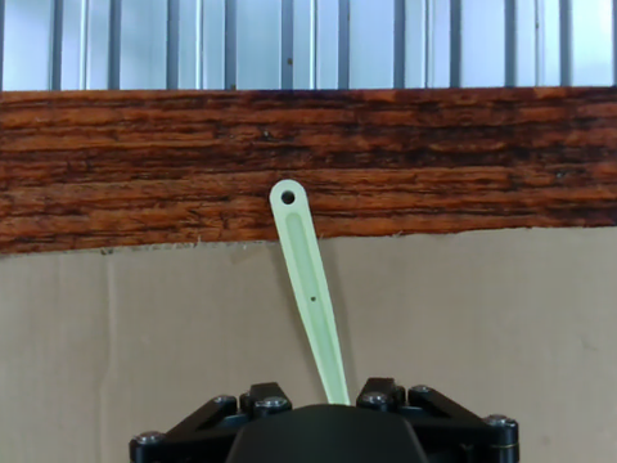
### If I'm looking through this camera, how far away is the spot at [247, 344] in centimetres? Leave out the unit.
39.9

### If I'm looking through this camera, how far away is the spot at [8, 162] in centimetres? Leave out the unit.
40.2

### If I'm looking through this camera, how far away is the spot at [544, 383] in centimetres? Leave out the unit.
39.5

### If I'm looking through this camera, how far away is the spot at [352, 263] in centimetres? Leave out the unit.
40.2

### If I'm looking through this camera, how far away is the spot at [176, 45] in centimetres? Leave out the unit.
40.8

### If I'm looking through this camera, how far away is the spot at [239, 184] in centimetres? Leave out the unit.
40.4

